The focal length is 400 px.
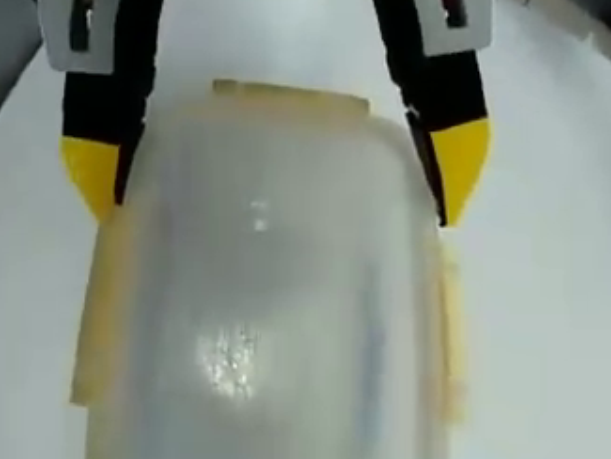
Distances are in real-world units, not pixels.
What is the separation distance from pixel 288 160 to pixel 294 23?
0.18 m

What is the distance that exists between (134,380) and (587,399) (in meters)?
0.27

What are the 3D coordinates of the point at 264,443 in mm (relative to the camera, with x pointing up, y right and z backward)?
(-77, -14, -128)

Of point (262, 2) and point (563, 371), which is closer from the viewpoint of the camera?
point (563, 371)

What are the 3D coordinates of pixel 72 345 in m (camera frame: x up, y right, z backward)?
(-0.051, -0.109, -0.158)

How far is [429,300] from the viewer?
0.17 meters

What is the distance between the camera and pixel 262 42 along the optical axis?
0.28 m

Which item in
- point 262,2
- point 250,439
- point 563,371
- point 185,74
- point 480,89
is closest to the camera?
point 480,89

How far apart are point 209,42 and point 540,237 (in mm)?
272

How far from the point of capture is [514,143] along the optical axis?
0.29m

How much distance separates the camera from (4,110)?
0.22 m

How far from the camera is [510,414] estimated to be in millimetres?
186

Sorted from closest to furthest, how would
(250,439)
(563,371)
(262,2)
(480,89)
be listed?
(480,89) → (250,439) → (563,371) → (262,2)

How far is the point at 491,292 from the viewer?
0.715ft

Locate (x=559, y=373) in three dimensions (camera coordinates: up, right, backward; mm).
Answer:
(-79, 166, -205)

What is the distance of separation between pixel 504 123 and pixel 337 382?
26.7cm

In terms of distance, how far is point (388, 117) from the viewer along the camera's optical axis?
263mm

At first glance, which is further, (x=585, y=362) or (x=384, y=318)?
(x=585, y=362)

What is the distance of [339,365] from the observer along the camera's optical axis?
0.486 ft

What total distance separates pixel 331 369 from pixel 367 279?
0.135ft

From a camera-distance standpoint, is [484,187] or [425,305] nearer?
[425,305]

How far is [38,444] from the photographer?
0.13 meters

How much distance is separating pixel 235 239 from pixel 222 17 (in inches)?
8.78
